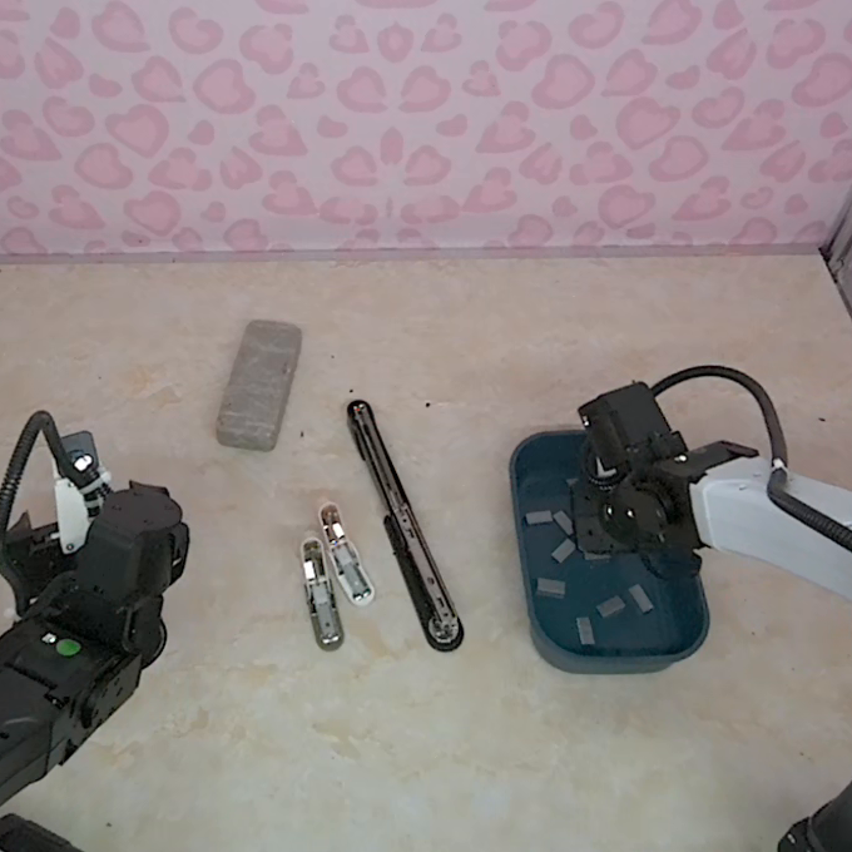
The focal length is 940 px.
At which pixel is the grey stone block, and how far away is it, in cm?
(256, 400), 105.1 cm
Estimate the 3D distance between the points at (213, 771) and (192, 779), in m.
0.021
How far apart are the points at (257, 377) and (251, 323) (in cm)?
8.7
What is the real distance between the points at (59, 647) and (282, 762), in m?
0.314
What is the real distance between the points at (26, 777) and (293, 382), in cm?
59.1
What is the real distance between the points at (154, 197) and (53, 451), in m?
0.584
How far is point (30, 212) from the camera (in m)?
1.216
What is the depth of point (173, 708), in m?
0.869
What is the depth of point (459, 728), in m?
0.855
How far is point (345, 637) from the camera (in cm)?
90.8
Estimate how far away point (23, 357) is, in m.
1.139
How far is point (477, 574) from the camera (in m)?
0.952
